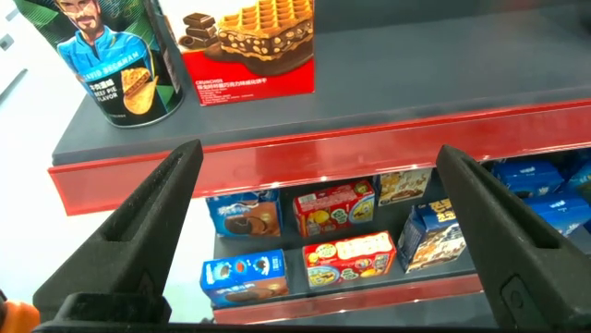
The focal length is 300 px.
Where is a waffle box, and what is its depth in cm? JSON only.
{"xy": [245, 38], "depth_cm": 21.1}
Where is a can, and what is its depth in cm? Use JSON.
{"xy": [99, 32], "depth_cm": 19.2}
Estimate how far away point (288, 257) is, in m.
0.576
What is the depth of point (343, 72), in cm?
26.5
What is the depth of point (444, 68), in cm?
25.6
